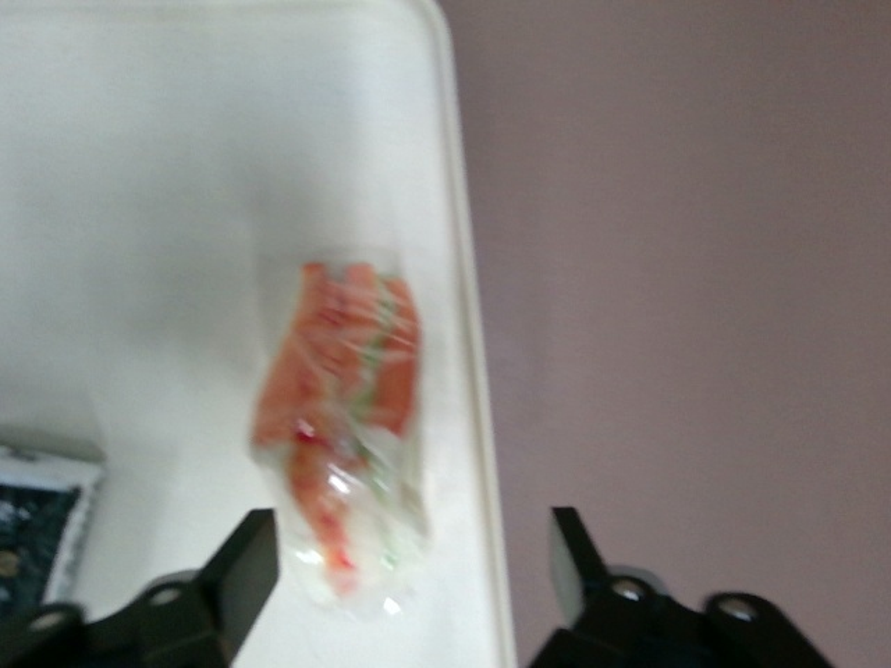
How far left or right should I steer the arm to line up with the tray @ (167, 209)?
11.1 cm left.

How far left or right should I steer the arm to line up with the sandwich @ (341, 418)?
3.3 cm left.

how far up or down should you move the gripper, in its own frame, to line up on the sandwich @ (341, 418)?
1.4 cm up.

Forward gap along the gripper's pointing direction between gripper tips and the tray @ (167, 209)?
Around 8.3 cm.

